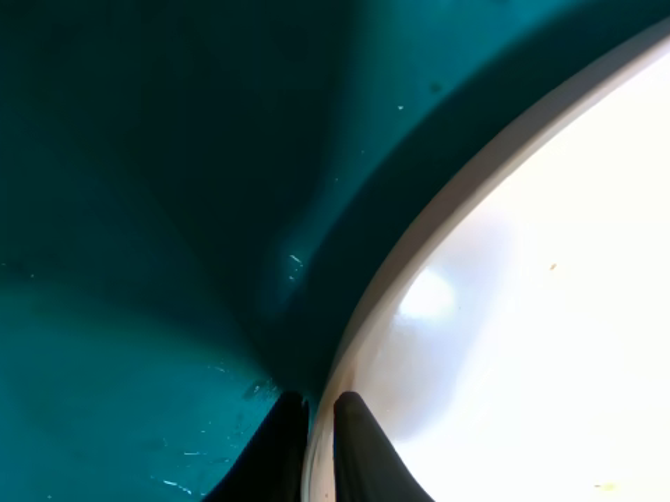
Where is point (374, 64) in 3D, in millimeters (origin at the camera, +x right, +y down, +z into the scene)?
(6, -28, 68)

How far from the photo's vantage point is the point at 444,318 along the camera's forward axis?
96mm

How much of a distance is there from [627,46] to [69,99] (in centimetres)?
8.6

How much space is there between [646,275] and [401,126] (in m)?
0.068

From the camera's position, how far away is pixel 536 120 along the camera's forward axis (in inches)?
3.00

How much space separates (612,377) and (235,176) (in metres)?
0.104

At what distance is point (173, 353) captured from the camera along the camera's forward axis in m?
0.091

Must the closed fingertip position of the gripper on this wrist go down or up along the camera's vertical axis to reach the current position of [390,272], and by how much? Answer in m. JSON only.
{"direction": "up", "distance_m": 0.030}

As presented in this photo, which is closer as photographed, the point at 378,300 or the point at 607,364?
the point at 378,300

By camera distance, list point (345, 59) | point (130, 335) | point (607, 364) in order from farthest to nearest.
point (607, 364)
point (130, 335)
point (345, 59)

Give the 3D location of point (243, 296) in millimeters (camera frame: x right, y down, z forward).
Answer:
(-18, 9, 87)

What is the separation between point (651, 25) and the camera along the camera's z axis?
0.240 feet

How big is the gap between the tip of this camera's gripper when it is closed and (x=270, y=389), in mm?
12

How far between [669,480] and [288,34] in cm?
17.0

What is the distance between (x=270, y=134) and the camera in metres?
0.072

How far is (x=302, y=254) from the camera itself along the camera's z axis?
0.274 feet

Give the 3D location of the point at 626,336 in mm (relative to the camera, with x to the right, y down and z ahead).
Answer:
(68, 20, 108)

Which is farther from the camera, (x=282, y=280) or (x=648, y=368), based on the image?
(x=648, y=368)

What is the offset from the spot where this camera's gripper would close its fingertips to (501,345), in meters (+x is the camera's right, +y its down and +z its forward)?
(0.041, -0.013, 0.008)

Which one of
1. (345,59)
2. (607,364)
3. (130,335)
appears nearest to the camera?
(345,59)

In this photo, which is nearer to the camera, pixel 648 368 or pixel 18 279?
pixel 18 279

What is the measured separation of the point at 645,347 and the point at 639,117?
2.38 inches

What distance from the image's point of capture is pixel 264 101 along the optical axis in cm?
6.9

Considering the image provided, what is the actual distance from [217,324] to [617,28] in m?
0.086

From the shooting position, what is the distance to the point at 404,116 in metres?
0.072

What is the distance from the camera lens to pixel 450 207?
0.083m

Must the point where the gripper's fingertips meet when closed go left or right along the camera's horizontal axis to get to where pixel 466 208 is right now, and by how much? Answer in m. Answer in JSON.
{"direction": "right", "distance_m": 0.028}
